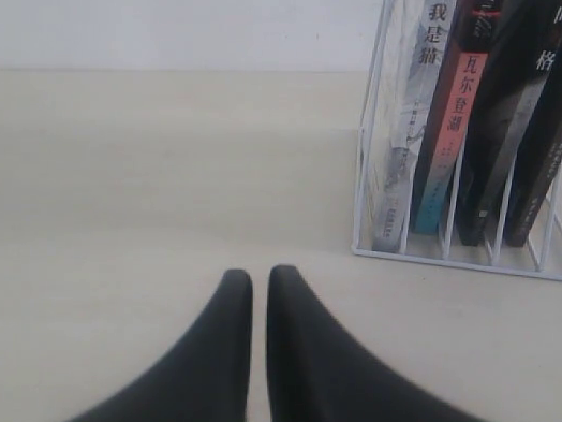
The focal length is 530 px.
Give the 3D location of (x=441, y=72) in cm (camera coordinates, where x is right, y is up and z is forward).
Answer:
(10.4, 9.0, 34.6)

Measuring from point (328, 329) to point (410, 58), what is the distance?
0.261 meters

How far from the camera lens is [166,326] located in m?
0.339

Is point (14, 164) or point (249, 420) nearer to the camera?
point (249, 420)

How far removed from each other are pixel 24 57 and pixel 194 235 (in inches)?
15.79

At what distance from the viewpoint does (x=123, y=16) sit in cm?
61.6

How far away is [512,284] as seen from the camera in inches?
15.05

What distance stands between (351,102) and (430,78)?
0.975 feet

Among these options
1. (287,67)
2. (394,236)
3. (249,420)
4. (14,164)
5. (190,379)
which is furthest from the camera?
(287,67)

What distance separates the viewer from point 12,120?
1.805ft

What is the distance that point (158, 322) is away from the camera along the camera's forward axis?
0.342 meters

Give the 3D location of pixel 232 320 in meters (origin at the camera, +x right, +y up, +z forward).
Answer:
(-0.008, -0.018, 0.090)

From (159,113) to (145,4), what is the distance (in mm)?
143

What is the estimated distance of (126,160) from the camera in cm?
49.4

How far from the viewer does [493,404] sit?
1.006 ft

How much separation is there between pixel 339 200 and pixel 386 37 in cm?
13.9

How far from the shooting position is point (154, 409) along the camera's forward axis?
0.205 ft

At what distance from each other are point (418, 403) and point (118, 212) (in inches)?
15.55

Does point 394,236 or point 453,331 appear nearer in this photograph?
point 453,331

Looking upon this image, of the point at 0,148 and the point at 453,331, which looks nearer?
the point at 453,331

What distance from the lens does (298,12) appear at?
0.623 meters

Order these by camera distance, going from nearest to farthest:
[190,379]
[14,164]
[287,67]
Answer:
[190,379], [14,164], [287,67]

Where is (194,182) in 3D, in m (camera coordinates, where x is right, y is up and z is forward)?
(-0.077, 0.026, 0.468)
